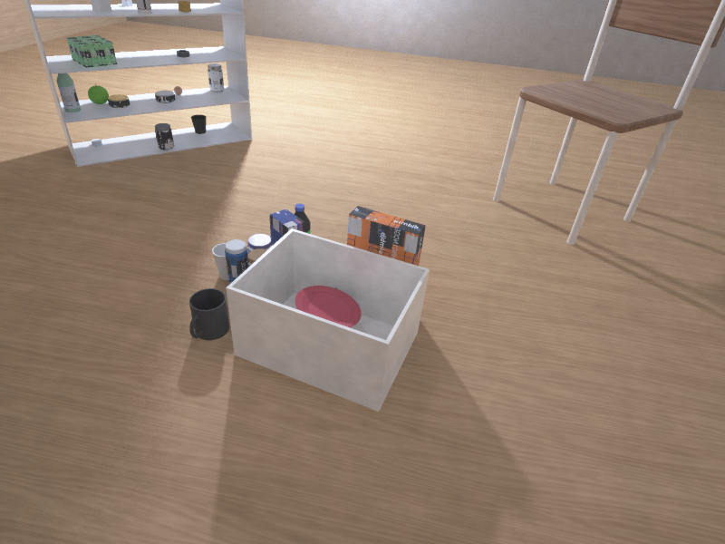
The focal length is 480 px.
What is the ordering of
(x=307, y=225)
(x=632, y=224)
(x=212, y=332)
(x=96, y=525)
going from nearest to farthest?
(x=96, y=525) < (x=212, y=332) < (x=307, y=225) < (x=632, y=224)

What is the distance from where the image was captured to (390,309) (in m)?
1.328

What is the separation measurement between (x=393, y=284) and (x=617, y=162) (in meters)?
1.853

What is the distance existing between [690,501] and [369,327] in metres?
0.813

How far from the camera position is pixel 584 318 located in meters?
1.446

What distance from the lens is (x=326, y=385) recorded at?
114.3 cm

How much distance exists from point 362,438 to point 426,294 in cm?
56.1

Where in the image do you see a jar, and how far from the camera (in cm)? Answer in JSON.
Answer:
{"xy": [236, 258], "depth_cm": 136.0}

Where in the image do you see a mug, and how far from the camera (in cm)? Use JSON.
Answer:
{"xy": [211, 319], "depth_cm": 122.4}

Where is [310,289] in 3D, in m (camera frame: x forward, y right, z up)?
(1.256, -0.137, -0.046)

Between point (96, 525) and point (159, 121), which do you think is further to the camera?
point (159, 121)

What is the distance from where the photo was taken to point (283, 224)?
140.2cm

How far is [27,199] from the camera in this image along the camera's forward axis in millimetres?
1777

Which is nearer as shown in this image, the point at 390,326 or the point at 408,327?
the point at 408,327

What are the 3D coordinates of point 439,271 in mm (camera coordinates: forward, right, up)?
(1592, 255, 2)

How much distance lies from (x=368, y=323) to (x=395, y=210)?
0.686m

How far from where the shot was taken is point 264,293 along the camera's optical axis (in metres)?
1.264

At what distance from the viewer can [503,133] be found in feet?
8.991

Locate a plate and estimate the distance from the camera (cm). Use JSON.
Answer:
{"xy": [329, 305], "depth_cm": 124.1}

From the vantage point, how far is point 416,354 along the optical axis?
1.276 meters
